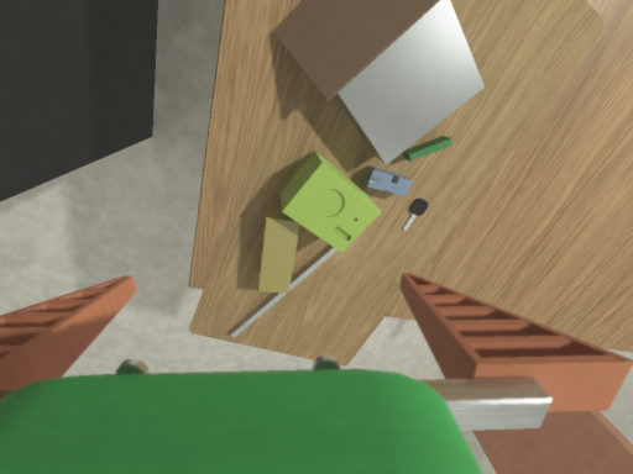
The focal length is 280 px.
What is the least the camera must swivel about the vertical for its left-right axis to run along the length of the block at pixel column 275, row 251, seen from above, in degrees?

79°

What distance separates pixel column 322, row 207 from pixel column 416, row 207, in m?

0.162 meters

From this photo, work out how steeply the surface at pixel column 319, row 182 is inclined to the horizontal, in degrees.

0°

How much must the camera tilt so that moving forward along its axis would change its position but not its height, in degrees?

60°

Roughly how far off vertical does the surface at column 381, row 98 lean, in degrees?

90°

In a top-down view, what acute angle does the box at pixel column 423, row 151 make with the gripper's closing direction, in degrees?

20°

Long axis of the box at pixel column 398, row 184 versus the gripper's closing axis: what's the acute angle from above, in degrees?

16°

